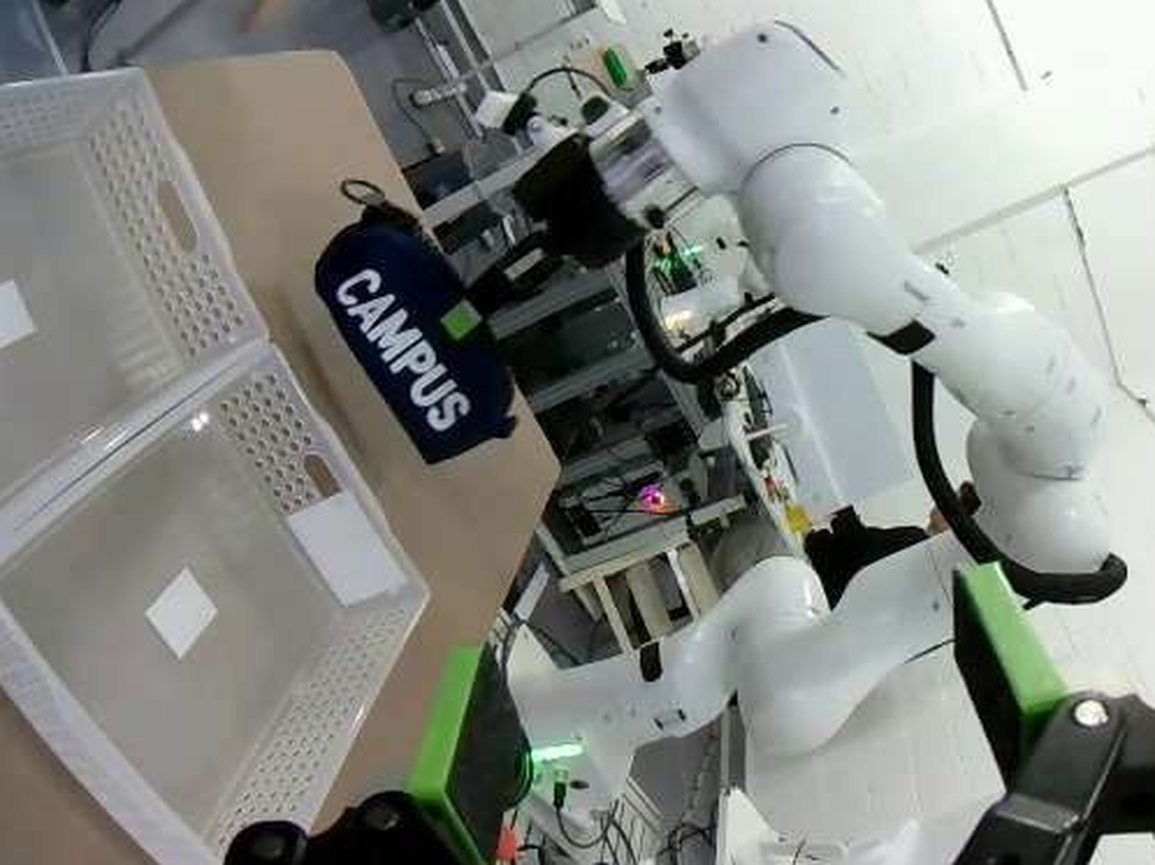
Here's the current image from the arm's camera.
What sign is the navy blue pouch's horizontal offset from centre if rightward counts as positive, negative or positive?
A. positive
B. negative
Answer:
B.
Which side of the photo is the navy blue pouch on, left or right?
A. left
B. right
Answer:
A.
